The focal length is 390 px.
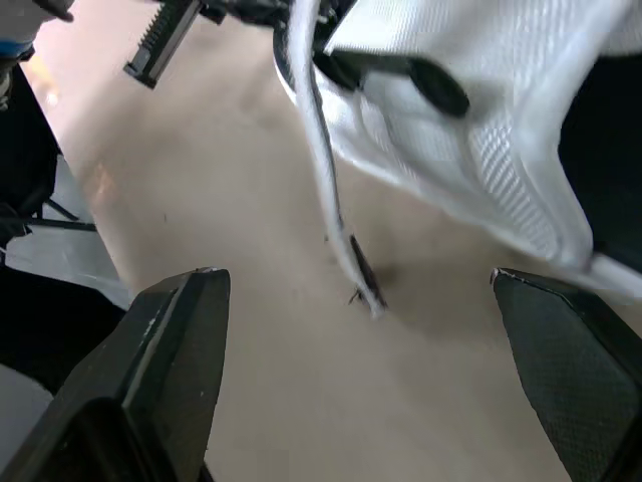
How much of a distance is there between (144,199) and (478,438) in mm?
212

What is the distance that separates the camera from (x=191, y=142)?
0.226 meters

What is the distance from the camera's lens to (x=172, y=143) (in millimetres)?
238

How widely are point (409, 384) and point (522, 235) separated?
0.172 ft

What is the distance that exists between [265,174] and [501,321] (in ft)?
0.393

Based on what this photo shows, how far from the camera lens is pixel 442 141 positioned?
88mm

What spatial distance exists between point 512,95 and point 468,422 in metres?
0.078

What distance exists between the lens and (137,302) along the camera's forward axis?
0.237 feet

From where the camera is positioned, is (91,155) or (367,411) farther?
(91,155)

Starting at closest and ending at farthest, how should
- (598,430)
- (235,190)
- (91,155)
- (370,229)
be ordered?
(598,430), (370,229), (235,190), (91,155)

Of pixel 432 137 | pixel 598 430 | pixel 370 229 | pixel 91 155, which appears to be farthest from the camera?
pixel 91 155

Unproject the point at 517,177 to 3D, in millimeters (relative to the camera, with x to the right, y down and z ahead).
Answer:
(39, -13, 78)

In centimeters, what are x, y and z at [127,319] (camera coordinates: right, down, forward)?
(-3.4, 1.3, 6.8)

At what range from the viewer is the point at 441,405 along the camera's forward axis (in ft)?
0.349

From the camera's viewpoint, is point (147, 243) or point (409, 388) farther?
point (147, 243)

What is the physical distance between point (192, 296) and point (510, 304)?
7.0 centimetres

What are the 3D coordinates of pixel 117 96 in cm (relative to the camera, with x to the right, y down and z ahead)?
(-16.2, -11.5, 30.7)

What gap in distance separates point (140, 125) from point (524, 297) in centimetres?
26.7

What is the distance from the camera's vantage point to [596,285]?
0.311 feet

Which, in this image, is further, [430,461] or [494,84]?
[430,461]

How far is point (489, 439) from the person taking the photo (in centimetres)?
9.3

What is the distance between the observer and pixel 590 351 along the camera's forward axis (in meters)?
0.065

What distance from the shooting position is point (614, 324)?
6.7cm
